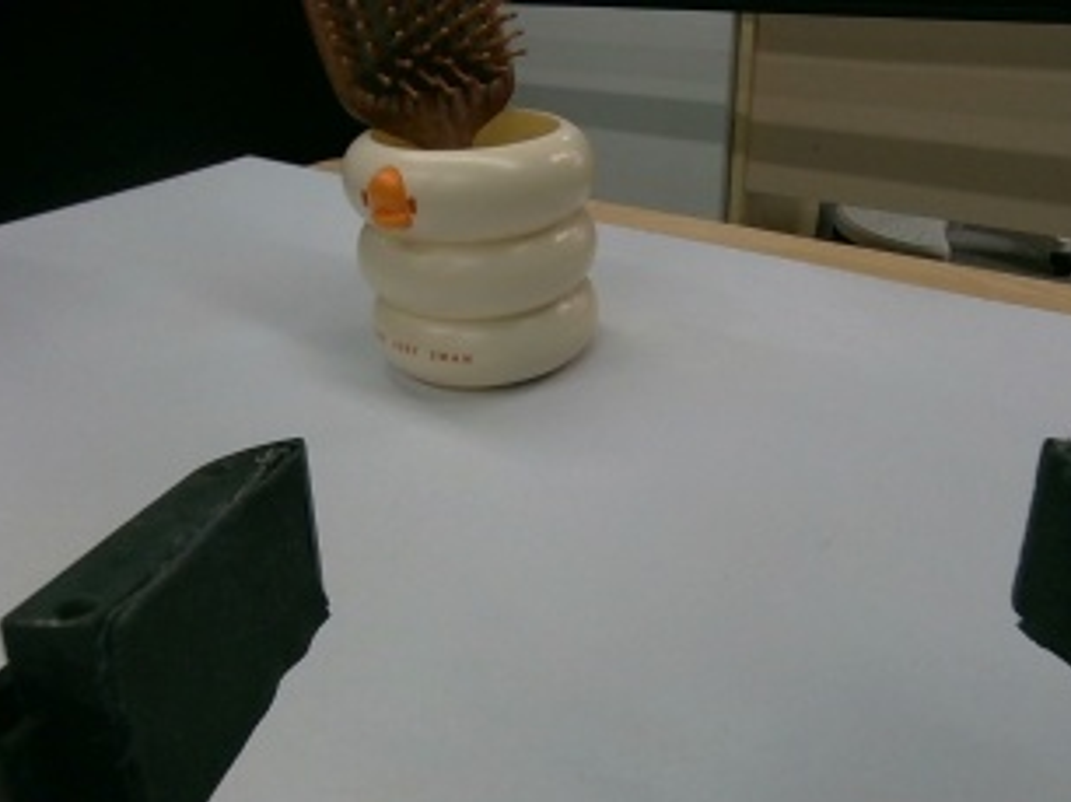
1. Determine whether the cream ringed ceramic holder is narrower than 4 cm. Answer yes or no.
No.
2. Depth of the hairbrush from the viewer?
Roughly 29.8 cm.
